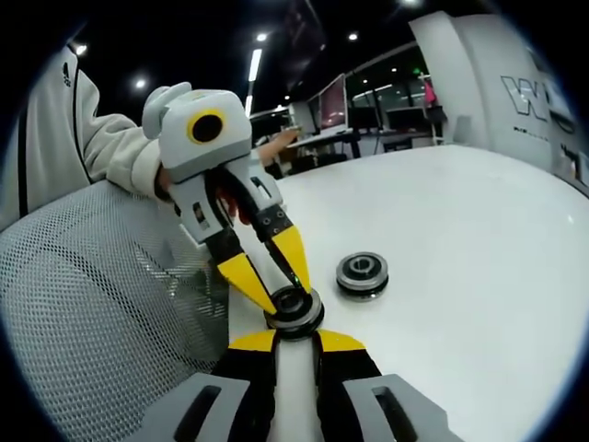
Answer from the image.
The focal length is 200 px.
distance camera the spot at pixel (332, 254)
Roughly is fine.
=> roughly 201 mm
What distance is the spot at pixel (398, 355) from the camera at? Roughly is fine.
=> roughly 91 mm
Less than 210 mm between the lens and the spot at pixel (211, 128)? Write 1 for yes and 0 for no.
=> 1
